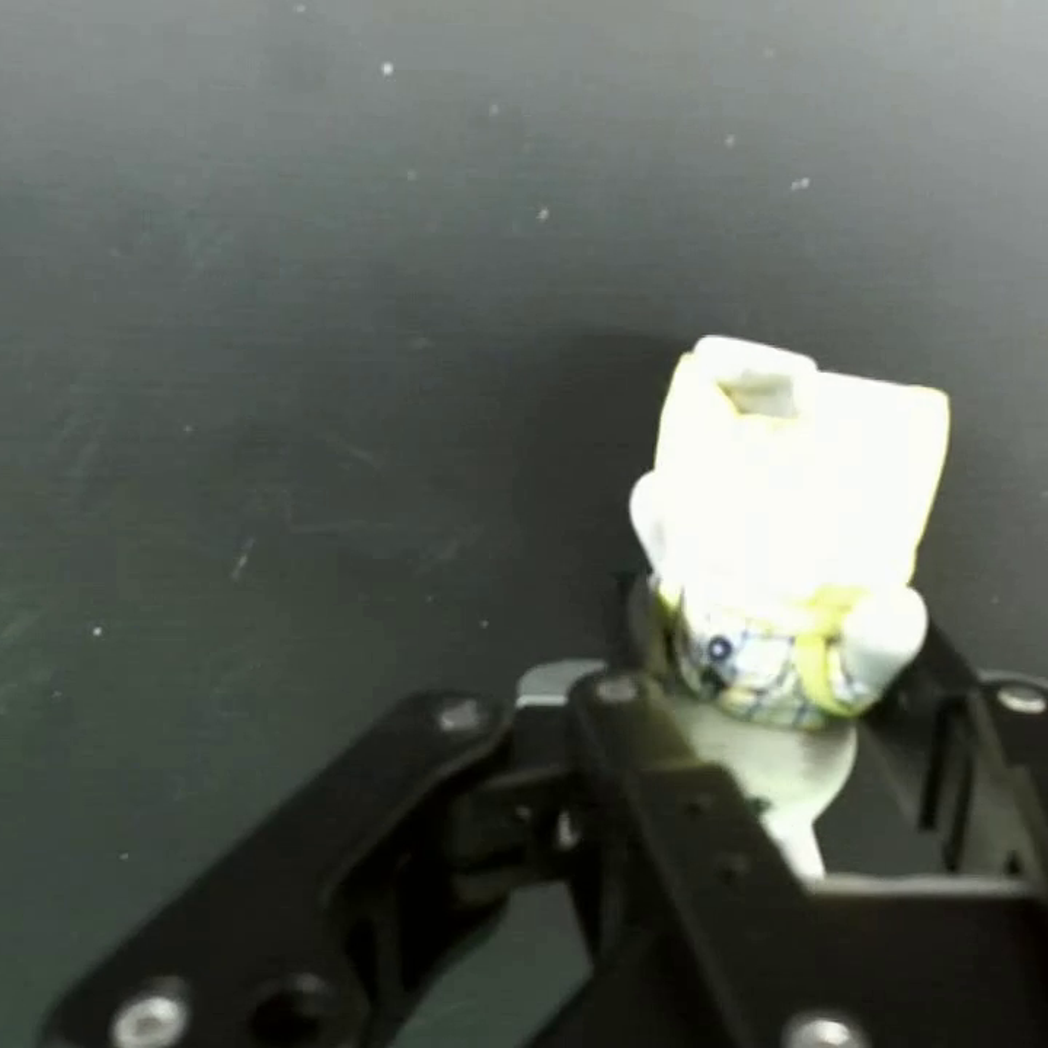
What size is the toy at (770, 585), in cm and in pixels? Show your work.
Actual size ≈ 5.0 cm
Endpoints: (736, 717), (827, 372)
Apparent size = √((827 − 736)² + (717 − 372)²) = 357 px
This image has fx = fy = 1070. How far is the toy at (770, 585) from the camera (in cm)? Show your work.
Depth = focal length × actual size / apparent size = 1070 × 5.0 / 357 = 15.0 cm
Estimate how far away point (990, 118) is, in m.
0.153
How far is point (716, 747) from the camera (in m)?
0.156
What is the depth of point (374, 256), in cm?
16.1
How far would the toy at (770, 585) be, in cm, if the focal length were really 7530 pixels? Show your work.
Depth = focal length × actual size / apparent size = 7530 × 5.0 / 357 = 105.5 cm
